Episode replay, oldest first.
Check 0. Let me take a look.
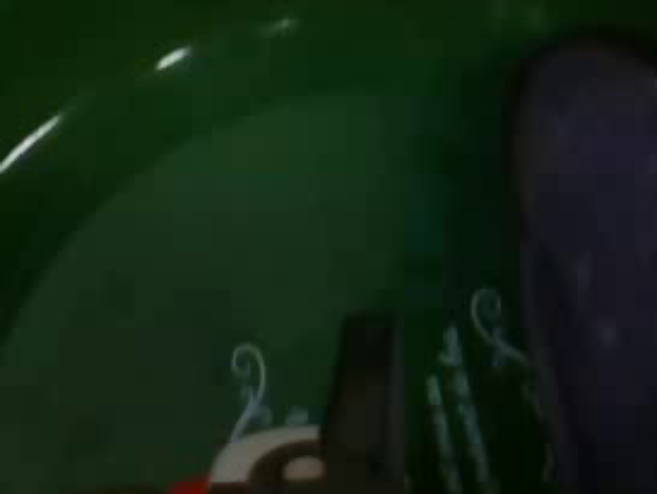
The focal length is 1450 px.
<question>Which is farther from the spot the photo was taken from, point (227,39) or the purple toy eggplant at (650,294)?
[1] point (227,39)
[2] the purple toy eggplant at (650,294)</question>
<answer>[1] point (227,39)</answer>
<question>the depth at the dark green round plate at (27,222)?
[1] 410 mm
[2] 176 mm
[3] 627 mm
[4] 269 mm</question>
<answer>[4] 269 mm</answer>
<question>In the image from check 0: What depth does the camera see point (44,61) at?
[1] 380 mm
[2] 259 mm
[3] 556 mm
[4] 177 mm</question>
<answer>[2] 259 mm</answer>
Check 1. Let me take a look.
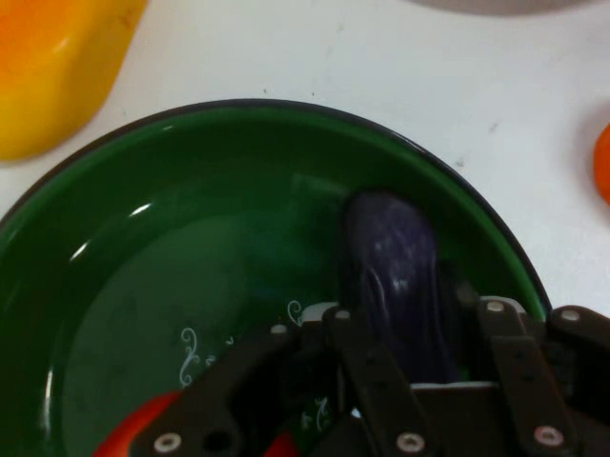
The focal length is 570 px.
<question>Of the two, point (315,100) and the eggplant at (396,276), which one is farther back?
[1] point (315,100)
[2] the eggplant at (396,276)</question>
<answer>[1] point (315,100)</answer>
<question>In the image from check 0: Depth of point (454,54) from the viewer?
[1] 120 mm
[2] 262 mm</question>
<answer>[2] 262 mm</answer>
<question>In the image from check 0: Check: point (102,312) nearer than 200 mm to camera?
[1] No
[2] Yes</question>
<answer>[1] No</answer>
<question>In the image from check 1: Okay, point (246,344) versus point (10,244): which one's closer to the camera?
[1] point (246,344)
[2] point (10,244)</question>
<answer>[1] point (246,344)</answer>
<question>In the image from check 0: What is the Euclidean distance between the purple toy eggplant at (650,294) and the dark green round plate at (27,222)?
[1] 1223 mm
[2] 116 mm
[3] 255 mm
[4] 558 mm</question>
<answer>[2] 116 mm</answer>
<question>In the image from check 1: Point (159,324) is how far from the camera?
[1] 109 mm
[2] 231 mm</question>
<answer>[2] 231 mm</answer>
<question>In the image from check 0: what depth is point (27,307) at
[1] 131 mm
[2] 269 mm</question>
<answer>[2] 269 mm</answer>
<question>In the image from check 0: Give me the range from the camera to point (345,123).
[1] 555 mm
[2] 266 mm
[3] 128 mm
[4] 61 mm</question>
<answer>[2] 266 mm</answer>
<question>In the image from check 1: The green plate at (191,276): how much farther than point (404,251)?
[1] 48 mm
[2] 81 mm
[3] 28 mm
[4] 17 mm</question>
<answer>[1] 48 mm</answer>
